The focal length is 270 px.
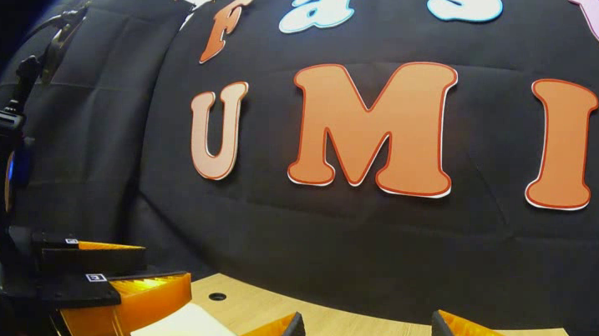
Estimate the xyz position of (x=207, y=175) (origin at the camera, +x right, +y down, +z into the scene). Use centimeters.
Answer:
(-29.2, 1.9, 81.6)

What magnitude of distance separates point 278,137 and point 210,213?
36.9cm

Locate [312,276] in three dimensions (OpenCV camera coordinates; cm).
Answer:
(2.4, 31.2, 63.8)

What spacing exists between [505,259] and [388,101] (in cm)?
45.3

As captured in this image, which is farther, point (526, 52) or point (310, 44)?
point (310, 44)

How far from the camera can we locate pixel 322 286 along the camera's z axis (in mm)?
626

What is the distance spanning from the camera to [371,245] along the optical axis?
55.0 cm

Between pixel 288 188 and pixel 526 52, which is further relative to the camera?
pixel 288 188

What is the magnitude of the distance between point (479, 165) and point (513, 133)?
0.103 meters

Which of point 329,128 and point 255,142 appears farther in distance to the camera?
point 255,142

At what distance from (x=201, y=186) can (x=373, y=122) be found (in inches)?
22.89

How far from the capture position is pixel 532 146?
0.370m

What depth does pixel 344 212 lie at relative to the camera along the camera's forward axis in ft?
1.896

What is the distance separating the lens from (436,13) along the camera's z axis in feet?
1.557

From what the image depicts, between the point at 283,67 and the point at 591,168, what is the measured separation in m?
0.783

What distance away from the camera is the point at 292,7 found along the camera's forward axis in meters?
0.709

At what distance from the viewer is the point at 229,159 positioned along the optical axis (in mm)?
762

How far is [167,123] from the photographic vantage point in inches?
38.77

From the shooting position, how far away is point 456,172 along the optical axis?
1.481 ft

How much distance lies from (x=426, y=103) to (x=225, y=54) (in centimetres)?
70.3

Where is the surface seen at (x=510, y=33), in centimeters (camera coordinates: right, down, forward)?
(42.0, -36.5, 38.3)
